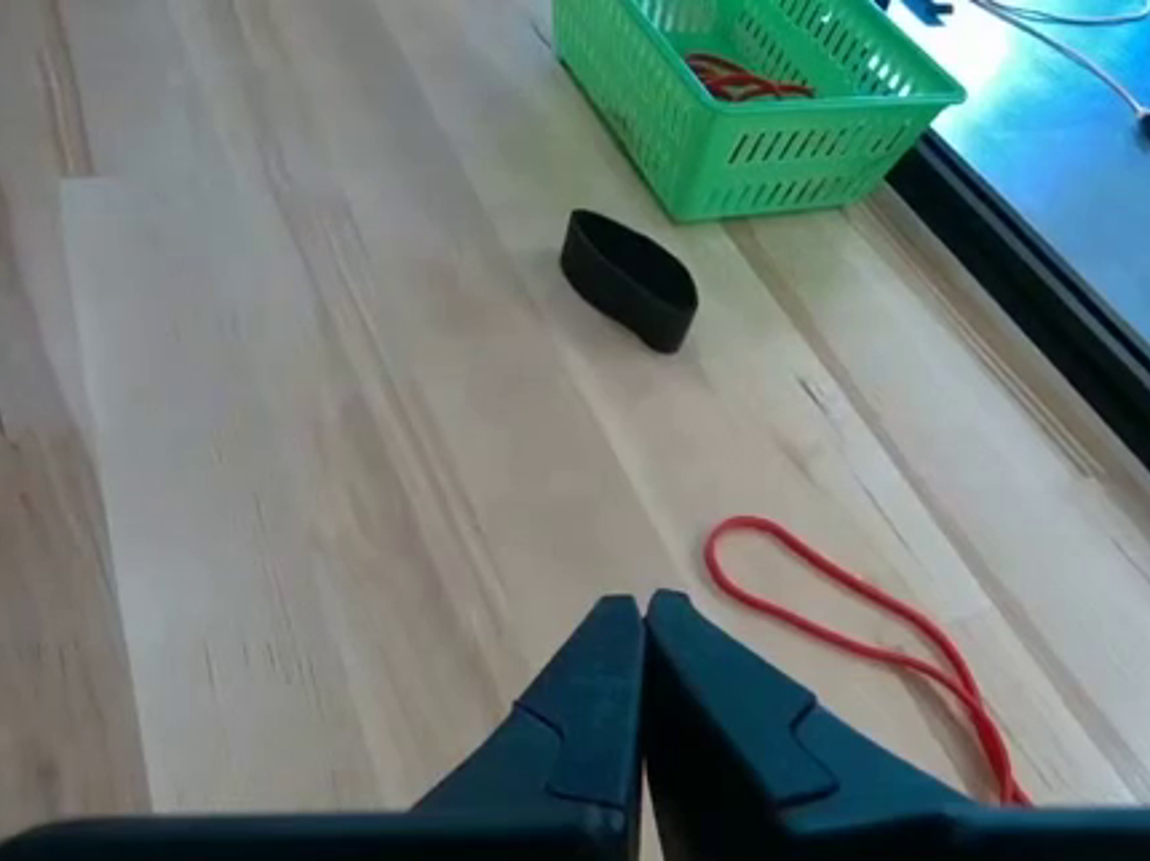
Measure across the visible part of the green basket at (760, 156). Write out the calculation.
True size ≈ 12.6 cm
Edge pixels: (600, 110), (940, 110)
Apparent size = 940 - 600 = 340 px
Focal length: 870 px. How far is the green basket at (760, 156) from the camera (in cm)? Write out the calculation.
Distance = focal length × true size / apparent size = 870 × 12.6 / 340 = 32.2 cm
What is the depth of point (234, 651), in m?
0.197
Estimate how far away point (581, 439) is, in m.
0.255
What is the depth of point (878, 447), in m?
0.277
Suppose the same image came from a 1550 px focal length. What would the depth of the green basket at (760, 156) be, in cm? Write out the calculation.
Distance = focal length × true size / apparent size = 1550 × 12.6 / 340 = 57.4 cm
